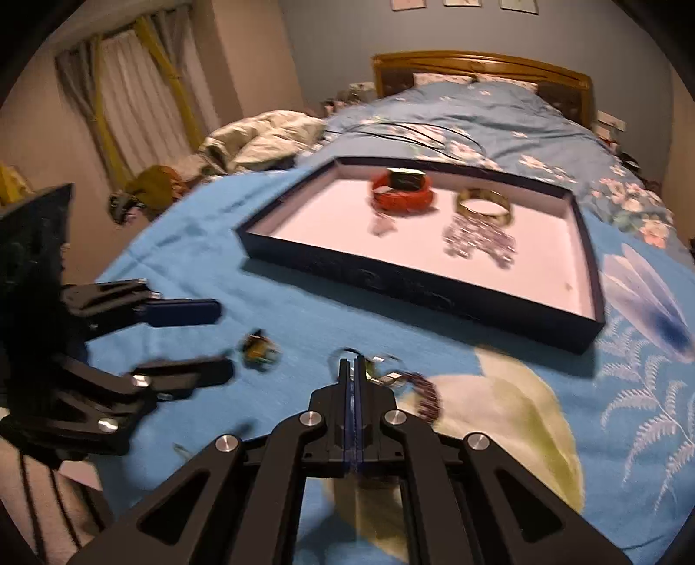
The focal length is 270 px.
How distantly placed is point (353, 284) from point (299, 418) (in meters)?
0.127

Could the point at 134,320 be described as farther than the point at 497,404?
Yes

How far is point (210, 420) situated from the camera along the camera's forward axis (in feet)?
0.459

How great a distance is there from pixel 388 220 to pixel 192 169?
2.264 m

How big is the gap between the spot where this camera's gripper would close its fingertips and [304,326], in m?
0.062

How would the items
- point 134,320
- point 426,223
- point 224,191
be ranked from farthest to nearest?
point 224,191 > point 426,223 > point 134,320

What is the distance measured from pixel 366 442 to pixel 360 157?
33.0 centimetres

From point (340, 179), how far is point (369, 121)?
57.1 cm

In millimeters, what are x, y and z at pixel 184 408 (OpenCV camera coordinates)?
(-113, 74, 147)

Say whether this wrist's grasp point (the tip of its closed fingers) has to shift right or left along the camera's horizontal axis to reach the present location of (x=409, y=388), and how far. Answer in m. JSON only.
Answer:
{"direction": "right", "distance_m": 0.032}

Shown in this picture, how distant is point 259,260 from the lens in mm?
242

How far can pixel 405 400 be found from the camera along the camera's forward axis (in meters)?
0.132

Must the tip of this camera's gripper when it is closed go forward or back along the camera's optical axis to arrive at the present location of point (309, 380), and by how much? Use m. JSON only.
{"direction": "forward", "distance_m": 0.021}

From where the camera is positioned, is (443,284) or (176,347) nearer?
(443,284)

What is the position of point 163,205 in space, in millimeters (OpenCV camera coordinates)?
(-1385, -716, 1546)

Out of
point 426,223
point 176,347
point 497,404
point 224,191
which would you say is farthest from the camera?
point 224,191

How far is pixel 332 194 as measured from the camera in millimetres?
307

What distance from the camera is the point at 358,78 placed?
1888 millimetres

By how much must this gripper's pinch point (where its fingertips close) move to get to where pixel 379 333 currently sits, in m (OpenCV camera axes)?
(0.018, -0.016, 0.035)

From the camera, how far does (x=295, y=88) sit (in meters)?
2.163

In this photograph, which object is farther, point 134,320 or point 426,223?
point 426,223

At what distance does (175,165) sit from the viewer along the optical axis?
183.5 centimetres

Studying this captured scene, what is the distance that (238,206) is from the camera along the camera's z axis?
1.128 ft

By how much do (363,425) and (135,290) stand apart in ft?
0.590

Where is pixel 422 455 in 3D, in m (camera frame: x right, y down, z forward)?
(0.020, 0.043, 0.063)

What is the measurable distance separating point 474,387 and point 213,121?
2.997 m

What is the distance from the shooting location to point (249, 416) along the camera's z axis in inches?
5.50
